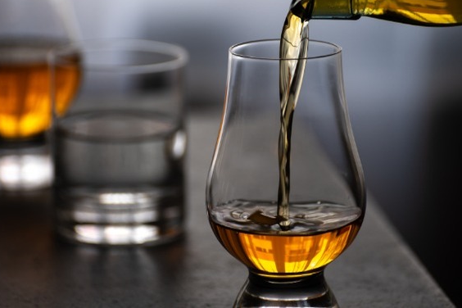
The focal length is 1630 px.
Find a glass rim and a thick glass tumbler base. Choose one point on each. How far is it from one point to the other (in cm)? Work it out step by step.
Glass rim: pixel (120, 46), depth ≈ 85.2 cm
Thick glass tumbler base: pixel (119, 215), depth ≈ 80.1 cm
Gap across the image ≈ 8.6 cm
Depth gap = 85.2 - 80.1 = 5.1 cm
Distance = sqrt(gap across the image^2 + depth gap^2) = sqrt(8.6^2 + 5.1^2) = 10.0 cm
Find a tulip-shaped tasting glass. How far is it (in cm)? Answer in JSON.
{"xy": [285, 174], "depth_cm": 68.7}
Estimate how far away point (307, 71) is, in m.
0.68
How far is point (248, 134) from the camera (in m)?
0.69
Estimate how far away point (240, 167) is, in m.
0.68
